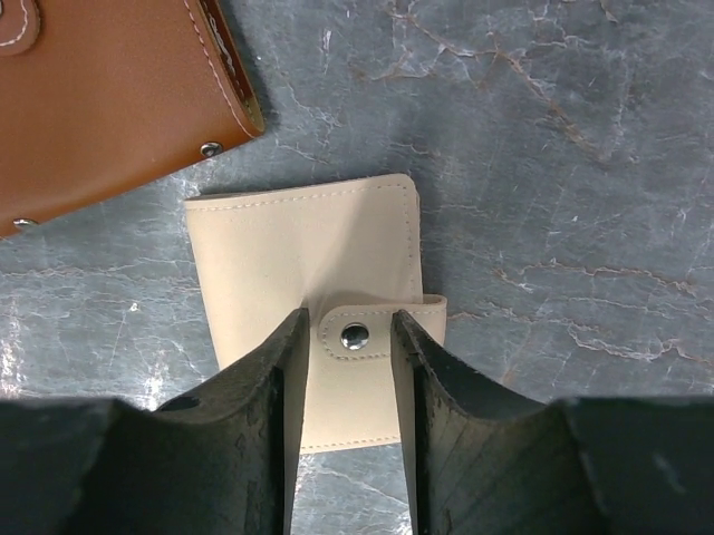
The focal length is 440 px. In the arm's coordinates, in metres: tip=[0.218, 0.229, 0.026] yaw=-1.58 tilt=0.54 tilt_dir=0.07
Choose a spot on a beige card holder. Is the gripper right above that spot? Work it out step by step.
Beige card holder: pixel (330, 250)
Spot straight below the gripper: (349, 317)
Offset right in the image: about -0.006 m
Offset up in the image: about 0.024 m
Image right, in the arm's axes = (cos(yaw), sin(yaw)) = (cos(-1.58), sin(-1.58)) = (-0.009, -1.000)
Image up, in the arm's axes = (-sin(yaw), cos(yaw)) = (1.000, -0.009)
Move = offset right * image right + offset up * image up = -0.006 * (-0.009, -1.000) + 0.024 * (1.000, -0.009) = (0.024, 0.006) m
New position = tip + move = (0.218, 0.229) + (0.024, 0.006) = (0.242, 0.235) m
Length of the move = sqrt(0.024^2 + 0.006^2) = 0.025 m
Lined up (within 0.02 m)? 0.025 >= 0.02, so no
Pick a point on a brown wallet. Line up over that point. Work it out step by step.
Brown wallet: pixel (125, 91)
Spot straight below the gripper: (349, 317)
Offset right in the image: about -0.063 m
Offset up in the image: about 0.073 m
Image right, in the arm's axes = (cos(yaw), sin(yaw)) = (cos(-1.58), sin(-1.58)) = (-0.009, -1.000)
Image up, in the arm's axes = (-sin(yaw), cos(yaw)) = (1.000, -0.009)
Move = offset right * image right + offset up * image up = -0.063 * (-0.009, -1.000) + 0.073 * (1.000, -0.009) = (0.074, 0.062) m
New position = tip + move = (0.218, 0.229) + (0.074, 0.062) = (0.292, 0.291) m
Length of the move = sqrt(0.074^2 + 0.062^2) = 0.097 m
Lined up already (within 0.02 m)? 0.097 >= 0.02, so no
